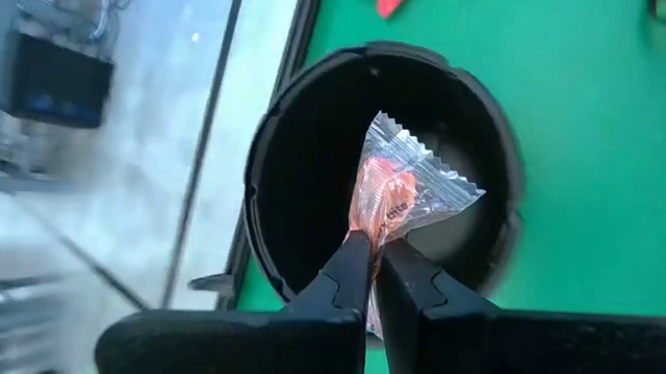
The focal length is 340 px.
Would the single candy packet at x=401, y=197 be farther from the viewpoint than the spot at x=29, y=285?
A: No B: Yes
A
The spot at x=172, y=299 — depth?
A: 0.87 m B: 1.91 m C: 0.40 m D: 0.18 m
B
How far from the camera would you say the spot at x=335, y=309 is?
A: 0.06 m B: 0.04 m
A
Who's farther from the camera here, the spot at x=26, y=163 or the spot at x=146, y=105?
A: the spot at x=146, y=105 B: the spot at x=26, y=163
B
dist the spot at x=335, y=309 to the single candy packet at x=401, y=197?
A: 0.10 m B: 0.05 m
B
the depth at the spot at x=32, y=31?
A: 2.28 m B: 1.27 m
A
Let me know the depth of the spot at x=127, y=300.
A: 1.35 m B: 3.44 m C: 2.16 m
C
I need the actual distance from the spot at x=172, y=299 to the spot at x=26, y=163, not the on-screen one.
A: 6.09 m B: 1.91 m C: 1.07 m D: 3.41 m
B
